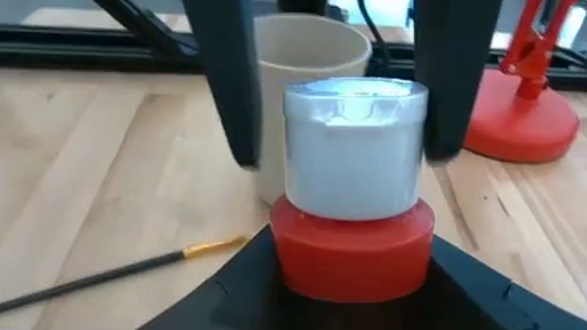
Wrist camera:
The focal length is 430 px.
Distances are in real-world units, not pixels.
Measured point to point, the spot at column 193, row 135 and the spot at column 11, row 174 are 0.15 metres apart.
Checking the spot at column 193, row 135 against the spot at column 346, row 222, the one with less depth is the spot at column 346, row 222.
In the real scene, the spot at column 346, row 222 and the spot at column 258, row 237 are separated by 0.02 metres, point to point.
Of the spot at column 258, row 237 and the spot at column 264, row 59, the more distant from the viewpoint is the spot at column 264, row 59.
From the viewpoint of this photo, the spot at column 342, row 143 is 0.08 metres away.
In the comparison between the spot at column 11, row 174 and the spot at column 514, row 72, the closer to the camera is the spot at column 11, row 174.
